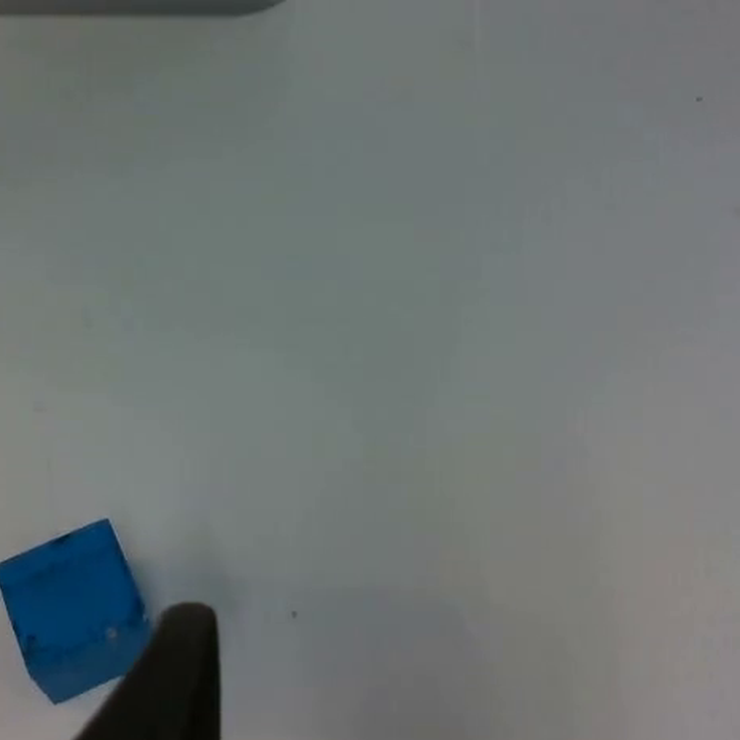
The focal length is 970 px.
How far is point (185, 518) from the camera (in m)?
0.459
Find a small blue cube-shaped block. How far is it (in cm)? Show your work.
Location: (75, 605)
Edges: (47, 543), (104, 682)
Size in the image = √((104 - 47)² + (682 - 543)²) = 150 px
True size ≈ 6.5 cm
Depth = focal length · true size / size in the image = 970 · 6.5 / 150 = 42.0 cm
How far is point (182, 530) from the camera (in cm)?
45.6
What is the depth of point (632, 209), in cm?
55.1
